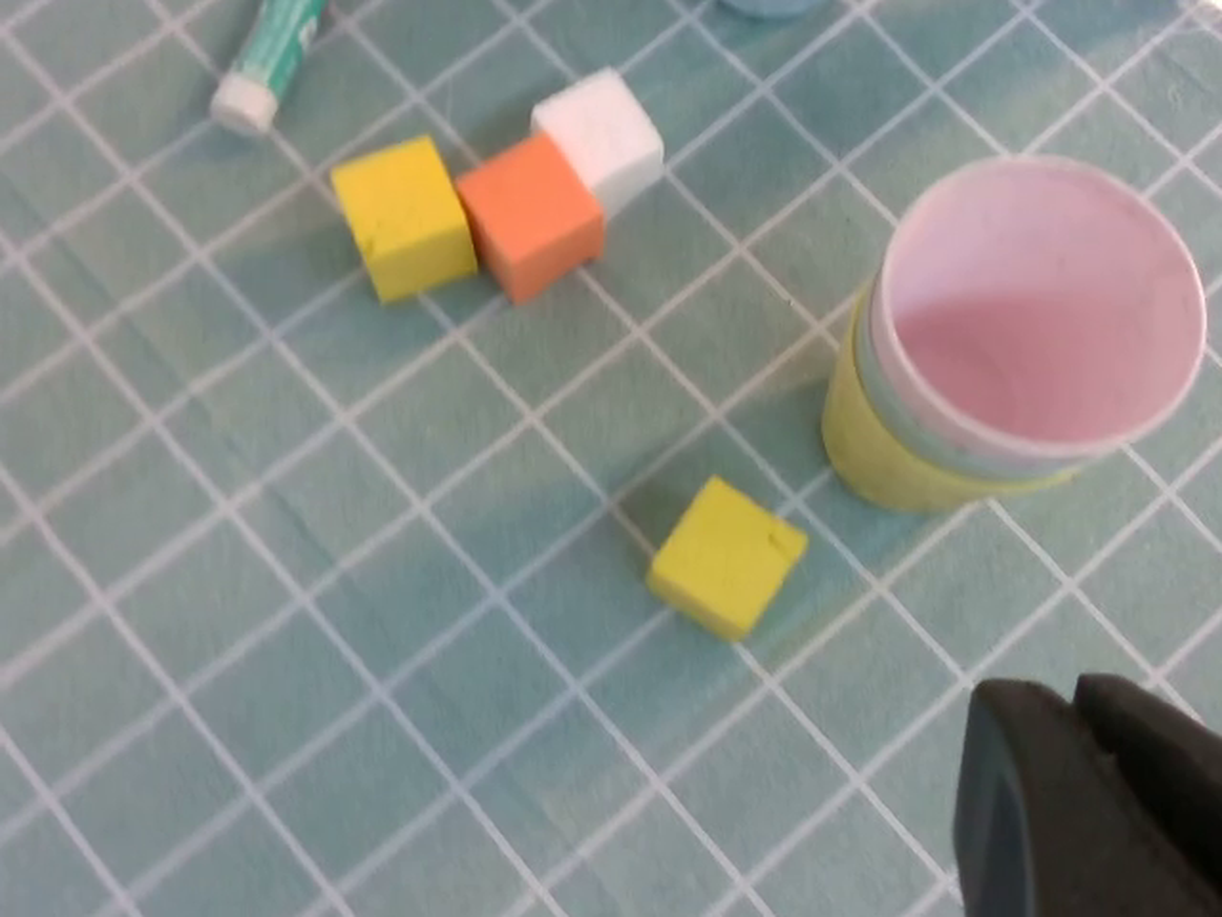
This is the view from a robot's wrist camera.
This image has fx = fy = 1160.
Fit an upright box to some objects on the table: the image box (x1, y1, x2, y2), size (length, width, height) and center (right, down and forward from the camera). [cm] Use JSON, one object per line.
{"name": "pink cup", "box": [873, 159, 1207, 464], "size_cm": [7.5, 7.4, 11.8], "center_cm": [10.0, -2.0, 33.1]}
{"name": "yellow cube", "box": [330, 138, 477, 304], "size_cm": [3.7, 3.5, 3.6], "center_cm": [-6.6, -7.6, 38.4]}
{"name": "orange cube", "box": [456, 134, 605, 304], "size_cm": [3.9, 3.7, 3.6], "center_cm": [-2.7, -7.5, 38.4]}
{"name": "white cube", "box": [531, 69, 664, 218], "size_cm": [3.8, 3.4, 3.0], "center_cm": [-0.4, -10.3, 39.6]}

